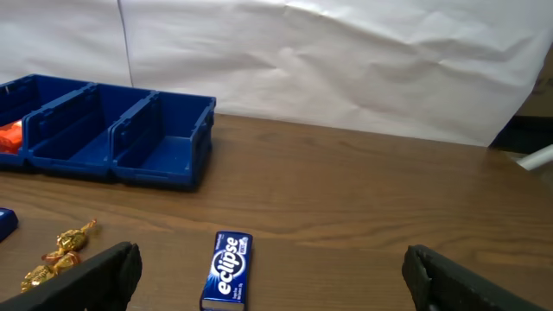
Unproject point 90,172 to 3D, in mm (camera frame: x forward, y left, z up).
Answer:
(355, 233, -18)

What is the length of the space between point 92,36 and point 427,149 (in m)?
0.708

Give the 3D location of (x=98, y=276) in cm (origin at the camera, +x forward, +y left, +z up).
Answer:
(7.2, 4.5, -3.0)

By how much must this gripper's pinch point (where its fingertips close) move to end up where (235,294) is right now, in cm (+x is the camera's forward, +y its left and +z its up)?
(14.2, 3.4, -8.6)

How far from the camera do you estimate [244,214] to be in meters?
0.358

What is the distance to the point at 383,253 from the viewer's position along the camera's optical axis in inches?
13.07

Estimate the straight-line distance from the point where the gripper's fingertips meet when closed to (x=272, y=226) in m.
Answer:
0.252

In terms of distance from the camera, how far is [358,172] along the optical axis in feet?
1.579

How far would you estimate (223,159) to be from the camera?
1.516ft

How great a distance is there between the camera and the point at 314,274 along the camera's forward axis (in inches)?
11.60

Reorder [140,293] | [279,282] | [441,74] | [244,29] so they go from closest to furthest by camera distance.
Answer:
[140,293], [279,282], [244,29], [441,74]

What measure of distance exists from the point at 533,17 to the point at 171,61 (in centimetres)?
67.7

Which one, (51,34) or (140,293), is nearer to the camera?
(140,293)

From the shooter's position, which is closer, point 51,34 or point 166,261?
point 166,261

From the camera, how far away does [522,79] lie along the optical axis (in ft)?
1.832

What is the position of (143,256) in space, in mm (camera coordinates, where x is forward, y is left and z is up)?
(90, 42, -31)

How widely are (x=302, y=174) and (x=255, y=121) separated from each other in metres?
0.204

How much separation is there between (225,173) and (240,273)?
7.78 inches

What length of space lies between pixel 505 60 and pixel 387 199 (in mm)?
392

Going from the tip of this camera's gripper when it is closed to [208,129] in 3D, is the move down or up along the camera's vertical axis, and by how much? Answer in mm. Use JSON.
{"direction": "up", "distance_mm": 75}

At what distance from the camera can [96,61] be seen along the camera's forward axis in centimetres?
56.2

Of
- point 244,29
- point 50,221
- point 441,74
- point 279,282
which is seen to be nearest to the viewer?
point 279,282

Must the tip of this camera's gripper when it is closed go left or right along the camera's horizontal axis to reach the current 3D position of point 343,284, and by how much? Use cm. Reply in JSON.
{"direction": "right", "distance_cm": 7.0}

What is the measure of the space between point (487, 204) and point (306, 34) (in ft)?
1.396

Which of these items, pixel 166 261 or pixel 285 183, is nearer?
pixel 166 261

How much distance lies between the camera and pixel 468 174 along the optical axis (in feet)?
1.733

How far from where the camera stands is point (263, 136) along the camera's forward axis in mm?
554
